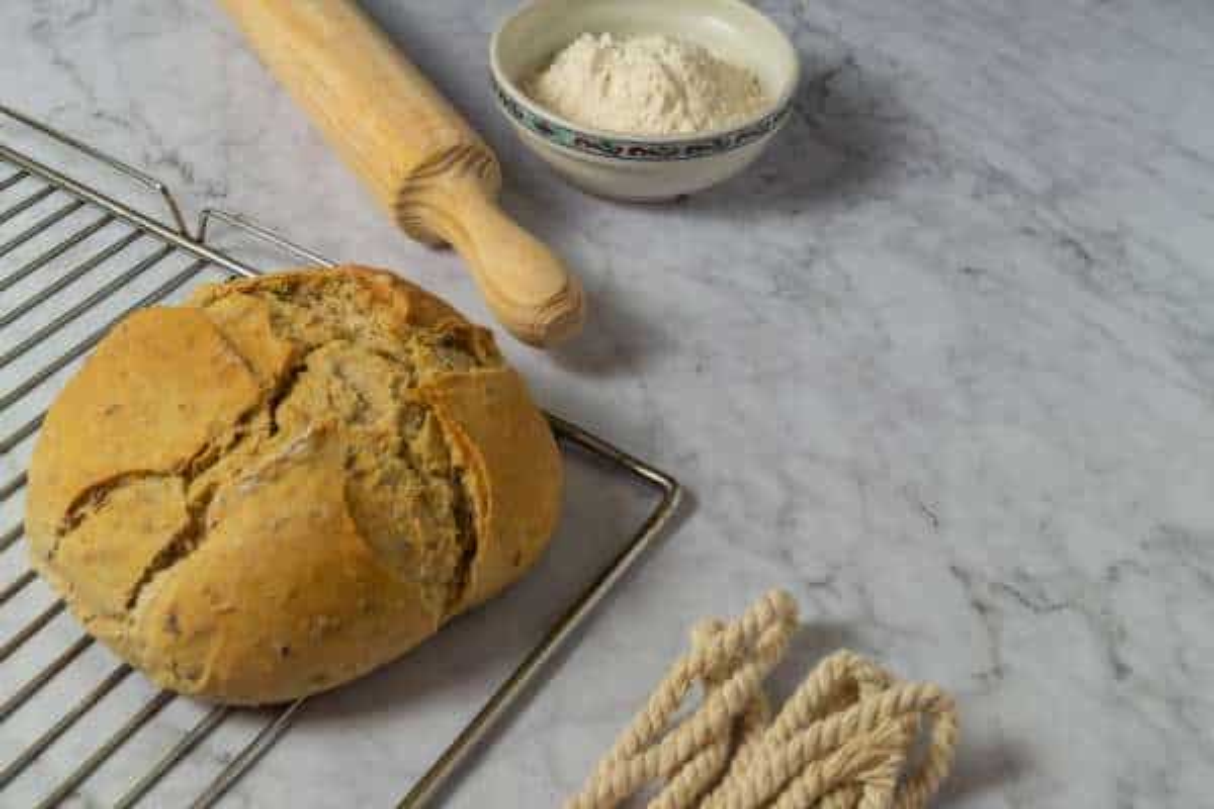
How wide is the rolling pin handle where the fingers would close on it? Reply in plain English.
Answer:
Just about 3.0 cm.
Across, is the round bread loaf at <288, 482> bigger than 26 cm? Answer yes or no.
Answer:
no
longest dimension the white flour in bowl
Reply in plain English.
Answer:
Somewhere around 10.4 cm.
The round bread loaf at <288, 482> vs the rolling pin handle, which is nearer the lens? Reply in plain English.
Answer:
It looks like the round bread loaf is nearer.
